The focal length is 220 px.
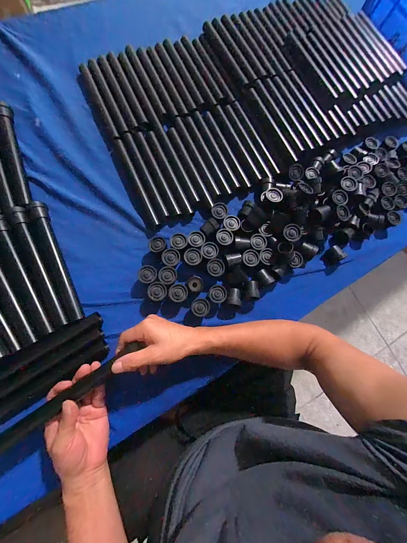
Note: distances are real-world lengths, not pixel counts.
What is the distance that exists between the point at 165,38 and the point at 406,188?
2.280 feet

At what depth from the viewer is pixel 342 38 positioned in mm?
564

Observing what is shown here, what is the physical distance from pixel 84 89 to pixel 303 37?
566 mm

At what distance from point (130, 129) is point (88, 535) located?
27.63 inches

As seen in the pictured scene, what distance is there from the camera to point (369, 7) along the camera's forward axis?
0.578 meters

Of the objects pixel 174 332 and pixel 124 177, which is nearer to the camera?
pixel 174 332

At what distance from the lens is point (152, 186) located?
0.461 meters

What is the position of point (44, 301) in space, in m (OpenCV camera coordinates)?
(-0.287, 0.055, 0.387)

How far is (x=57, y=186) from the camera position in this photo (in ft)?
1.458

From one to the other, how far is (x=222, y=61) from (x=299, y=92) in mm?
211

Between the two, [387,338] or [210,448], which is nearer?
[210,448]

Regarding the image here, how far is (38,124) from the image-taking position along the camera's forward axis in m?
0.475

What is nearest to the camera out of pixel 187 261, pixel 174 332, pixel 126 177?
pixel 174 332

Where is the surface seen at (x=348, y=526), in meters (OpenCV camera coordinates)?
(0.116, 0.204, 0.172)

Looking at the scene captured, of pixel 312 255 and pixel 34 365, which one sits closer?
pixel 34 365

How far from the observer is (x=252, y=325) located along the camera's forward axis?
1.241 feet

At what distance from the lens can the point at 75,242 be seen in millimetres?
424

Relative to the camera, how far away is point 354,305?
1.169 metres

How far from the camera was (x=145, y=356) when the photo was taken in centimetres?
32.0

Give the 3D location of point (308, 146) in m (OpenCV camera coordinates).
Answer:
(0.240, -0.287, 0.493)

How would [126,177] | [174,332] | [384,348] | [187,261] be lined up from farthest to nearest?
[384,348], [126,177], [187,261], [174,332]

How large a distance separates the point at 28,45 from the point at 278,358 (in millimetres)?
886

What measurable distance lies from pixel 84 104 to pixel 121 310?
495 millimetres
